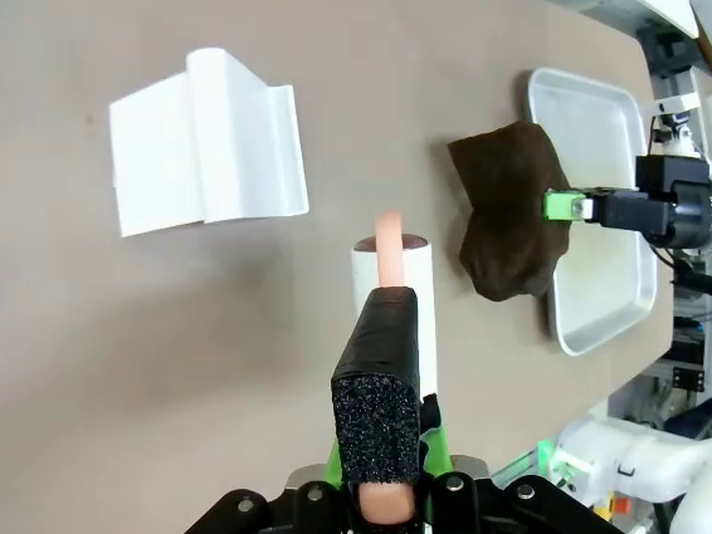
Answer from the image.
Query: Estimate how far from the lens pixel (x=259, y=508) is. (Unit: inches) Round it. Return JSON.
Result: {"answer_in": 4}
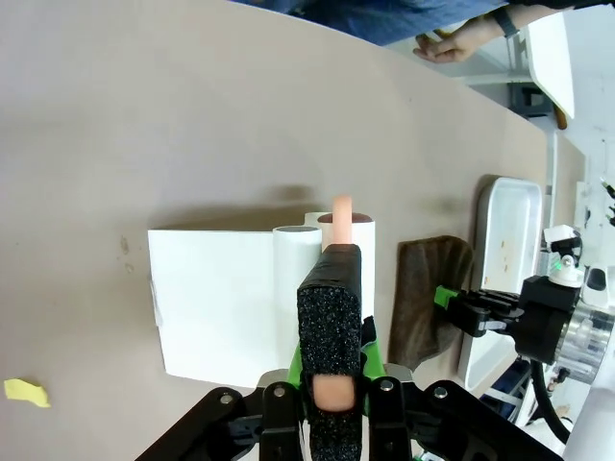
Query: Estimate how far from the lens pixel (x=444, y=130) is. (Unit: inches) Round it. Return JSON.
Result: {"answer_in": 16}
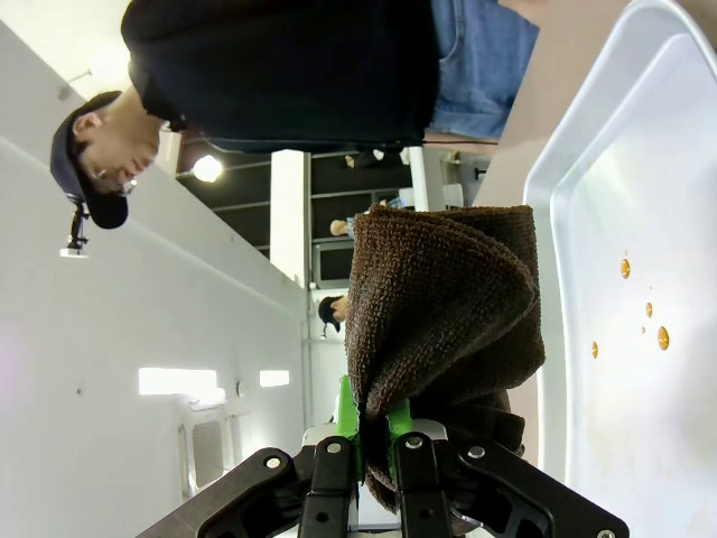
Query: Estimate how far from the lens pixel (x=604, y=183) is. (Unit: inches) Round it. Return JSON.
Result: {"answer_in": 10}
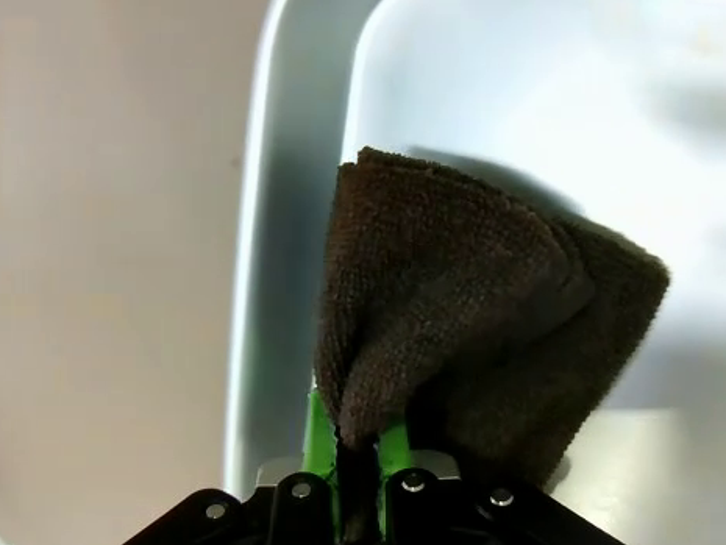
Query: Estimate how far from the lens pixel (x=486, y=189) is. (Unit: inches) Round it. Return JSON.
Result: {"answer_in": 5}
